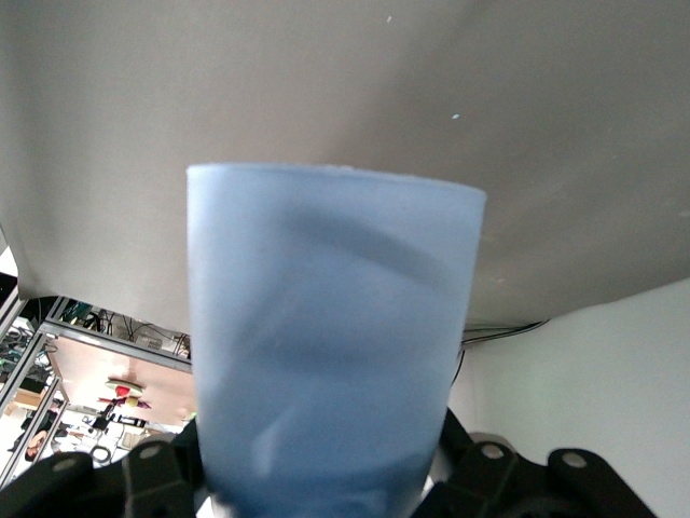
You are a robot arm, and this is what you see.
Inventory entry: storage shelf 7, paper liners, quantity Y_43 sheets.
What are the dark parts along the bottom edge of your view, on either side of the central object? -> Black gripper fingers
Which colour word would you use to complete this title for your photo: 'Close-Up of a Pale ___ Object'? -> Blue
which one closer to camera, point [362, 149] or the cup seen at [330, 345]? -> cup seen at [330, 345]
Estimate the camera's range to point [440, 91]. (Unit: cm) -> 50.7
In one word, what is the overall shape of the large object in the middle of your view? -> Cylindrical
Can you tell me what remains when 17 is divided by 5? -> The remainder is 2, because 5 goes into 17 three times to make 15.
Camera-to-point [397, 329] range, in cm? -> 8.8
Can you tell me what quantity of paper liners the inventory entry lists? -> The entry lists a quantity of Y_43 sheets.
